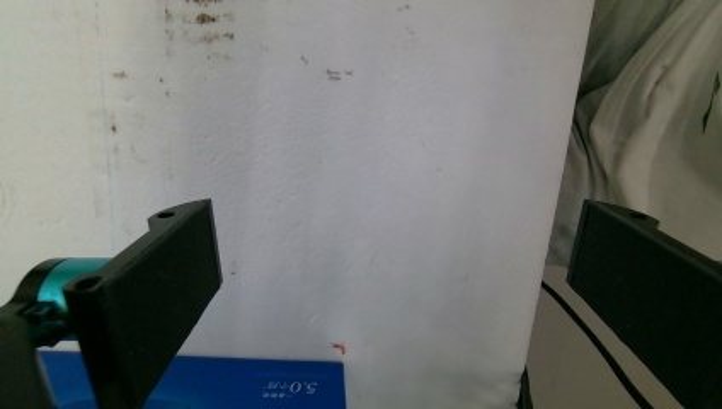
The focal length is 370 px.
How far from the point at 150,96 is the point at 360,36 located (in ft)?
0.433

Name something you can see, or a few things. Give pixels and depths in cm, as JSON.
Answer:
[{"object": "box", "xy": [222, 387], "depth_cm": 23.5}]

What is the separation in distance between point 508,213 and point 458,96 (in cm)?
8.8

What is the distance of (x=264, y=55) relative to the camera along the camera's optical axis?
223mm

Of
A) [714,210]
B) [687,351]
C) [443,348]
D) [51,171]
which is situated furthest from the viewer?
[714,210]

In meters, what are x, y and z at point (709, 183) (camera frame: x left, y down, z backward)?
(-0.310, -0.019, -0.327)

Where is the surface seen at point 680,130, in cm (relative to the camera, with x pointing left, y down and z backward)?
(-29.1, -6.8, -33.4)

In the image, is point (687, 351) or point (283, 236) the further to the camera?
point (283, 236)

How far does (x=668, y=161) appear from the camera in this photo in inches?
13.46

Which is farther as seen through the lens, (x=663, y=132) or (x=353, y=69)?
(x=663, y=132)

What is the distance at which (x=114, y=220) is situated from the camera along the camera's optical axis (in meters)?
0.235

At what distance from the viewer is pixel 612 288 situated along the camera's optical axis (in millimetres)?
85

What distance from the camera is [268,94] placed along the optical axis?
0.748 ft

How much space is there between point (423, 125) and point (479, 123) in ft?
0.124

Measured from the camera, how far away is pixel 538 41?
0.236 meters

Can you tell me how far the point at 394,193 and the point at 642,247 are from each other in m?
0.176

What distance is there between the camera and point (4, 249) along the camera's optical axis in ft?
0.763

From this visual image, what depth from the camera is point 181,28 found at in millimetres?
216
